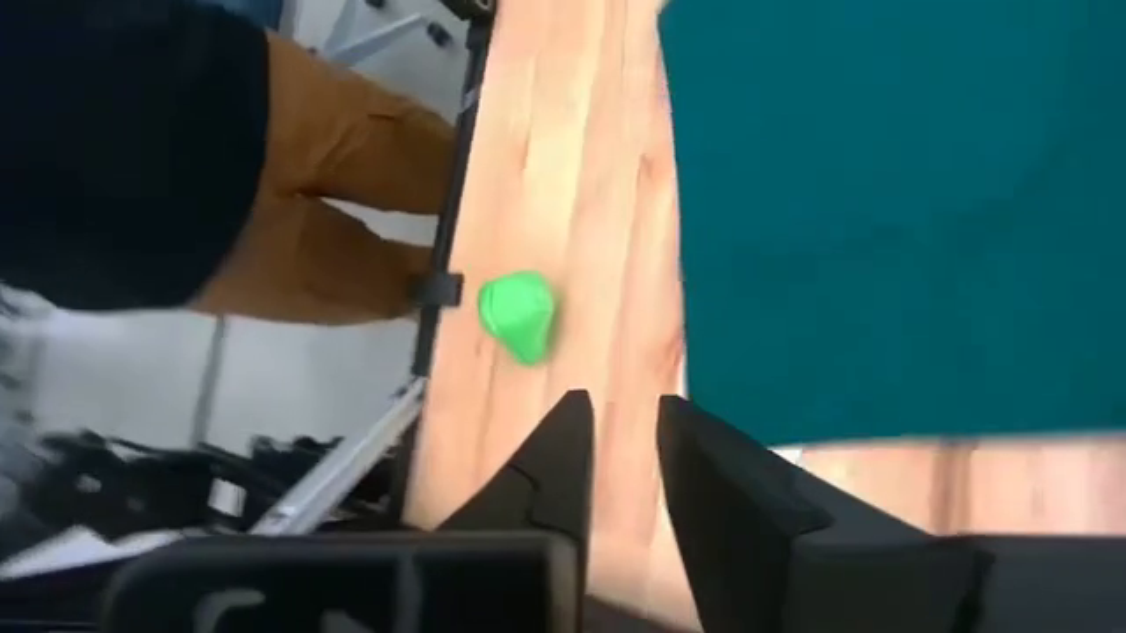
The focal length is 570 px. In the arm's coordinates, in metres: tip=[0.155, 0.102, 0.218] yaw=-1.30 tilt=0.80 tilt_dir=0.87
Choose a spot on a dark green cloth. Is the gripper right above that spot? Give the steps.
Dark green cloth: pixel (880, 194)
Spot straight below the gripper: (796, 457)
Error right in the image ≈ 0.056 m
Error up in the image ≈ 0.132 m
Image right, in the arm's axes = (cos(yaw), sin(yaw)) = (cos(-1.30), sin(-1.30)) = (0.267, -0.964)
Image up, in the arm's axes = (-sin(yaw), cos(yaw)) = (0.964, 0.267)
Move = error right × image right + error up × image up = 0.056 × (0.267, -0.964) + 0.132 × (0.964, 0.267) = (0.142, -0.019) m
New position = tip + move = (0.155, 0.102) + (0.142, -0.019) = (0.297, 0.083) m
Distance to move = √(0.142² + (-0.019)²) = 0.143 m
Lined up (within 0.02 m)? 0.143 ≥ 0.02, so no
